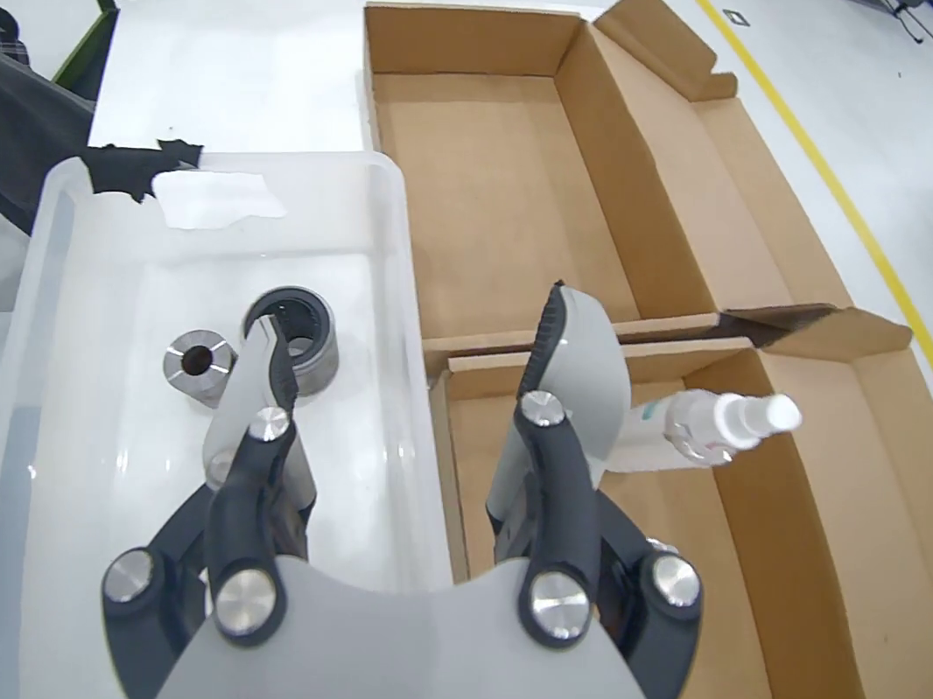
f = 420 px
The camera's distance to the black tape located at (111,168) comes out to 0.232 metres.
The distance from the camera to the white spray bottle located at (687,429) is 0.208 metres.
